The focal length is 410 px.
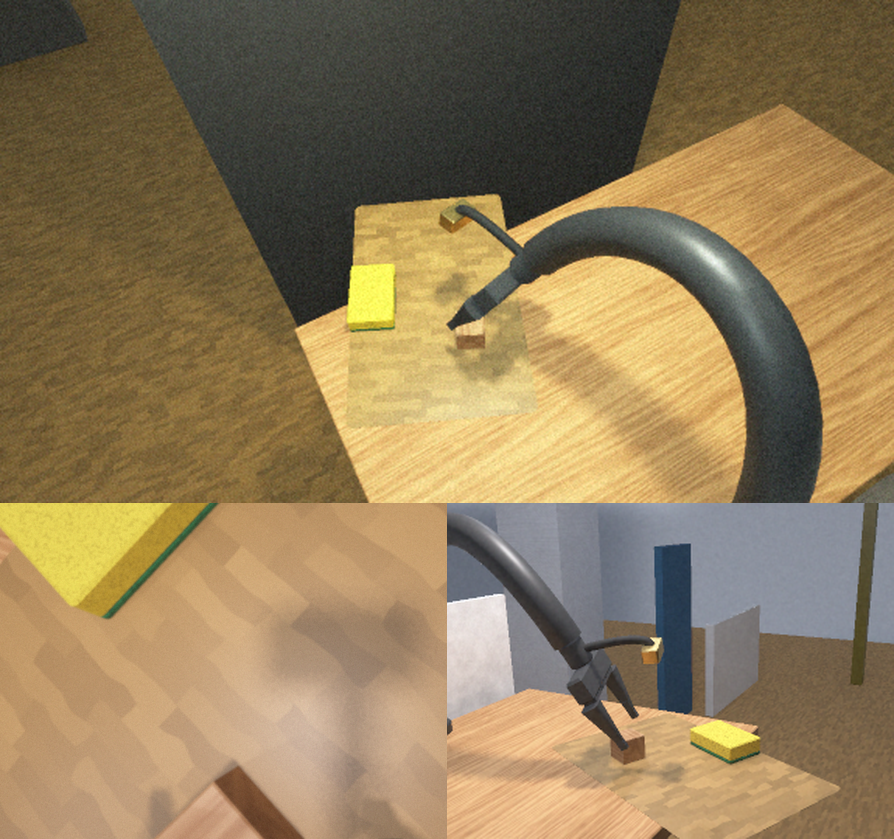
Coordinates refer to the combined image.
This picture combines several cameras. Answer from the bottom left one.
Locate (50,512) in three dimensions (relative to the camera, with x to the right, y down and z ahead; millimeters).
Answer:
(-80, -73, 195)

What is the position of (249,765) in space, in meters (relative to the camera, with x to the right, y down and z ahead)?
(0.012, 0.044, 0.194)

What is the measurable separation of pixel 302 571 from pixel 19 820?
194 mm

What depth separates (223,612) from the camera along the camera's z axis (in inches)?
8.02

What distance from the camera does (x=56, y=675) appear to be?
0.736ft

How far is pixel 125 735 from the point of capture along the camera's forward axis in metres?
0.212

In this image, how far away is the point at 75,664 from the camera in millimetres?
222

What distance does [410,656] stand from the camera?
0.591 ft

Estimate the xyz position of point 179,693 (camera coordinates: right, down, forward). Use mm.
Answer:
(-22, 11, 206)

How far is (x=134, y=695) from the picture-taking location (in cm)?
21.2

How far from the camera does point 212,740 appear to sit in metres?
0.200

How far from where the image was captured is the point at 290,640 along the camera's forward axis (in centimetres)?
19.4

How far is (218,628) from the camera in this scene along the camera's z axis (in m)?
0.204
